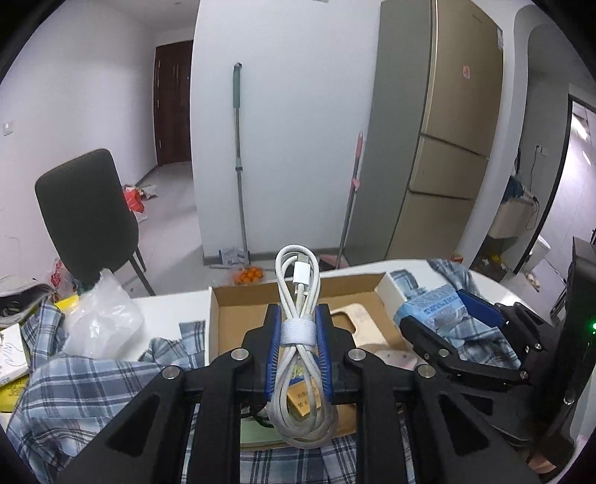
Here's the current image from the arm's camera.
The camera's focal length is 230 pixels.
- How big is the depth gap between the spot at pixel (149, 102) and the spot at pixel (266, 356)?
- The gap is 7.5 ft.
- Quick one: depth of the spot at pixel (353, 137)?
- Estimated at 3.7 ft.
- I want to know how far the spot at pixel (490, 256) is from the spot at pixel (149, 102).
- It comes to 16.2 ft.
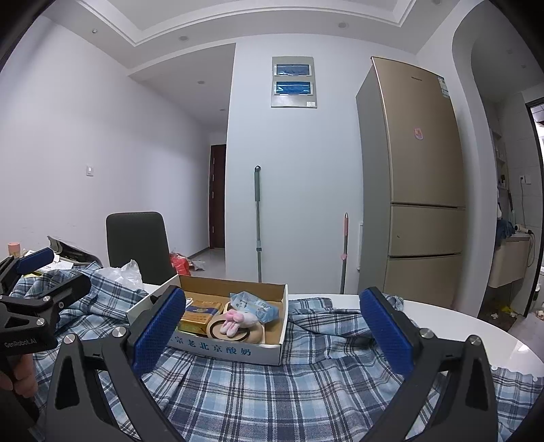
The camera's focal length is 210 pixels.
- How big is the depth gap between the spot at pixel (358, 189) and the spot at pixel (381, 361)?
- The gap is 3.6 ft.
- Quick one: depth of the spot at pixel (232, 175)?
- Estimated at 4.6 ft.
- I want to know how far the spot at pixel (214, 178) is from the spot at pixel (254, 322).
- It comes to 13.5 ft.
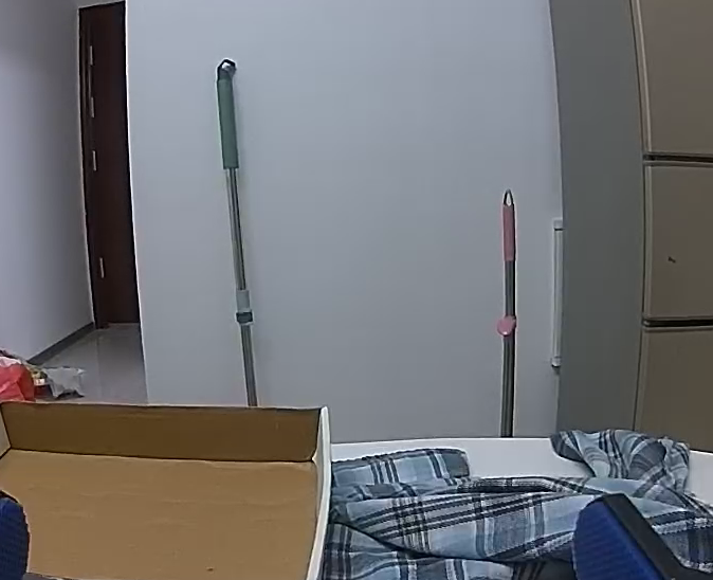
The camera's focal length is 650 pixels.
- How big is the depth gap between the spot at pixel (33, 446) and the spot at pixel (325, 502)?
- The gap is 0.4 ft.
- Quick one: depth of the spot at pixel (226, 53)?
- Estimated at 4.4 ft.
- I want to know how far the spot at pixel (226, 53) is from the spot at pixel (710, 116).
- It comes to 3.2 ft.
